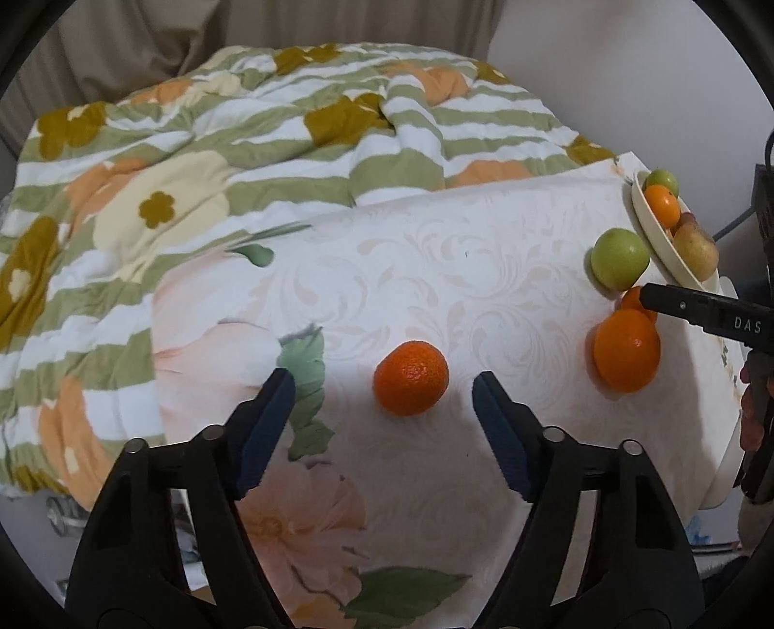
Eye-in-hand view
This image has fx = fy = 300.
Q: Would the pale fruit @ (619,256) have to move leftward in the picture to reach its centre?
A: yes
Q: As the camera sees it, on which side, left or right, is the pale fruit @ (619,256) free to be touched without a sideways swipe also catching the tangerine @ (412,379)?
A: right
Q: If this photo were rotated 180 degrees, which would then sit nearer the bottom edge, the pale fruit @ (619,256) or the tangerine @ (412,379)?
A: the pale fruit
